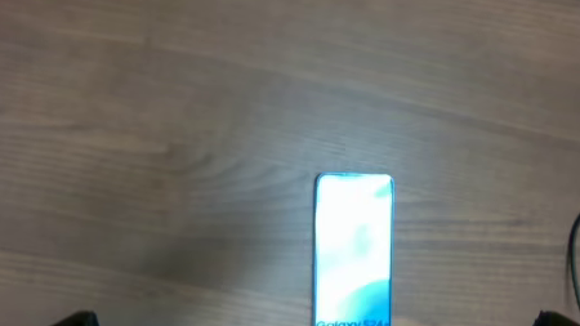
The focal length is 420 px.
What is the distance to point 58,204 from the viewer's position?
376 millimetres

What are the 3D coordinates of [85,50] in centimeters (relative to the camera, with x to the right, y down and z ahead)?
(-18.5, -10.1, 39.1)

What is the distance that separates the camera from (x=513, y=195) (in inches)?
16.77

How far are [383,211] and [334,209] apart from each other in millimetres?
48

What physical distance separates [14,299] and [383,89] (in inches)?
15.28

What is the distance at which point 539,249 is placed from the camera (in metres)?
0.424

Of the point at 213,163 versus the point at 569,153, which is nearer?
the point at 213,163

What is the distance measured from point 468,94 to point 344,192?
16.8 cm

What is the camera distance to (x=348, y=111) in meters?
0.414

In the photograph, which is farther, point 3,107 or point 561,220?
point 561,220

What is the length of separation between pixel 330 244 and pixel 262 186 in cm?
8.5

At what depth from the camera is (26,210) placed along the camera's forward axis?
372mm

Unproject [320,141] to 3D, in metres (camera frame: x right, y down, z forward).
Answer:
(0.030, -0.021, 0.408)

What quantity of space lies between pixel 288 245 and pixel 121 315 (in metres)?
0.162

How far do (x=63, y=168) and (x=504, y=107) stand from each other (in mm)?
434

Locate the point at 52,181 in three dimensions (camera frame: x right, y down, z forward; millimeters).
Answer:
(-210, 16, 377)

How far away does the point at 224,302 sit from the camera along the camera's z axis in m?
0.384

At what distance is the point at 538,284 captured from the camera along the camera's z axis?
42.1 centimetres

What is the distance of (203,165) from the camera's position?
1.290ft

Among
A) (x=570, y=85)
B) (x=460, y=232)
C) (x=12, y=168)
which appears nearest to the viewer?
(x=12, y=168)

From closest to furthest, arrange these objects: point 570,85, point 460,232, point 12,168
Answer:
1. point 12,168
2. point 460,232
3. point 570,85

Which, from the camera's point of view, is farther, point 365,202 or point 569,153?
point 569,153

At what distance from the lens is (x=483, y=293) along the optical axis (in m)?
0.413
